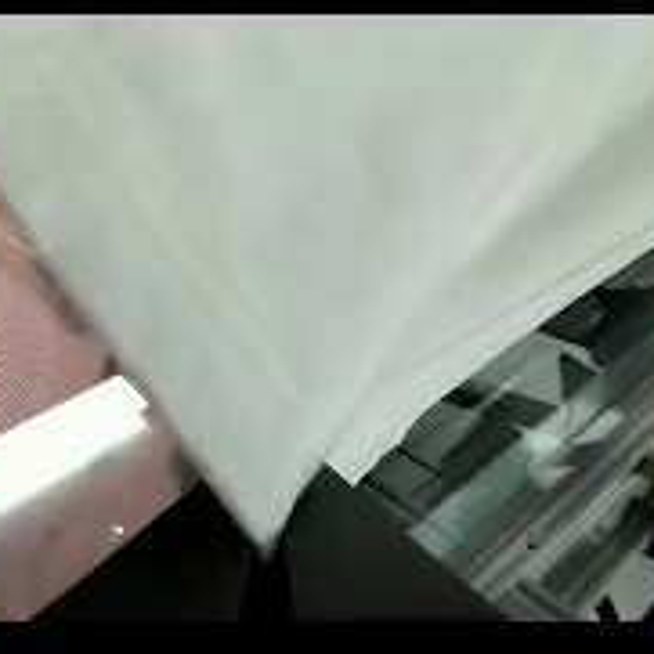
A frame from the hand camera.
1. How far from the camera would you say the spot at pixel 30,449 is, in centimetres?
Roughly 27.1 centimetres.
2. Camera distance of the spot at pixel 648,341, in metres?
Close to 0.598 metres.
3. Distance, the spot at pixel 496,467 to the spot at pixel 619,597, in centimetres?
Straight line: 27.2 centimetres.
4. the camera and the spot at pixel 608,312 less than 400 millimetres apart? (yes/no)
no
